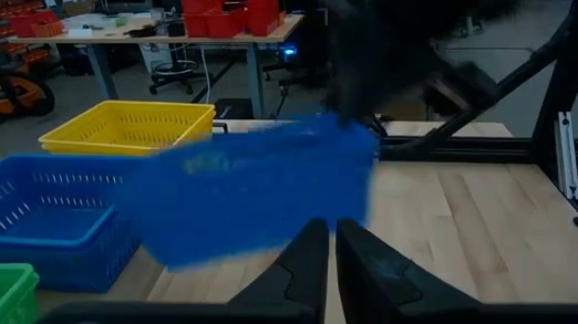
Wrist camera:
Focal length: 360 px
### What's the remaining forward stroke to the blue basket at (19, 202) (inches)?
It's 8.4 inches.

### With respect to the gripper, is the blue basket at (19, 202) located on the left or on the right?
That's left.

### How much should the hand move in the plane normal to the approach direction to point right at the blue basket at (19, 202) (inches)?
It's 11.2 inches to the left and 3.4 inches down in the gripper's frame.

